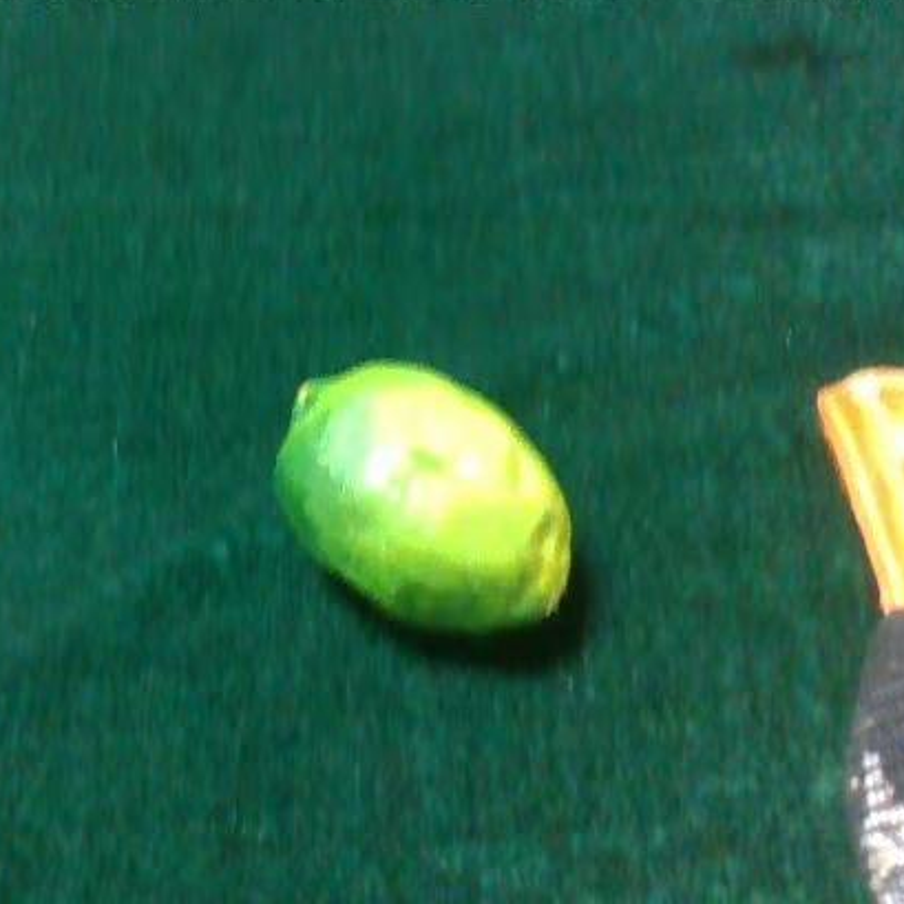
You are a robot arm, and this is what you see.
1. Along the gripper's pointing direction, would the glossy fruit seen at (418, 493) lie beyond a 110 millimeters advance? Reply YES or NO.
YES
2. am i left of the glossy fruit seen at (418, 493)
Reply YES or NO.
YES
